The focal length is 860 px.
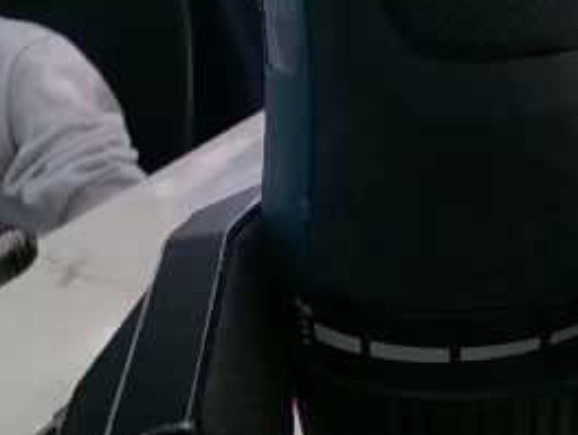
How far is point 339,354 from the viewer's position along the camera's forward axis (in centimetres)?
8.4

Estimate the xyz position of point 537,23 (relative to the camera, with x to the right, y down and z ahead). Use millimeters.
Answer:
(20, -16, 67)

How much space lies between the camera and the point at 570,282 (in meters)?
0.078

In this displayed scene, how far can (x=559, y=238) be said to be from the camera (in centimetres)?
7.6

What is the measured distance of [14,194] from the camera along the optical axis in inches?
36.55

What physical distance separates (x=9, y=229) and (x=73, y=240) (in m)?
0.491

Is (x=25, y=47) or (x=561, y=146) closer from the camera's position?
(x=561, y=146)

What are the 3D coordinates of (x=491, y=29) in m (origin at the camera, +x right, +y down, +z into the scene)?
(0.016, -0.015, 0.067)

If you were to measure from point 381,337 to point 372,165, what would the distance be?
17 millimetres

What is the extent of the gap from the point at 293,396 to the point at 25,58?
3.001ft

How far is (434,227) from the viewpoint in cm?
7.4

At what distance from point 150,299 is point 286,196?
0.016m

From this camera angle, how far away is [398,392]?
0.082 m

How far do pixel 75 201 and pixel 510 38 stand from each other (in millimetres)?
870

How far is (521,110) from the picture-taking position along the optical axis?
0.229ft

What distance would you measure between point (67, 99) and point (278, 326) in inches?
34.90

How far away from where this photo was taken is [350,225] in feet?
0.253

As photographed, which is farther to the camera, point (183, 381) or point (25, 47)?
point (25, 47)

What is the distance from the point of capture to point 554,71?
0.069 meters

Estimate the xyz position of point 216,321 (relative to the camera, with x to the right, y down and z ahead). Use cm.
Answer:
(-0.6, 0.9, 7.3)
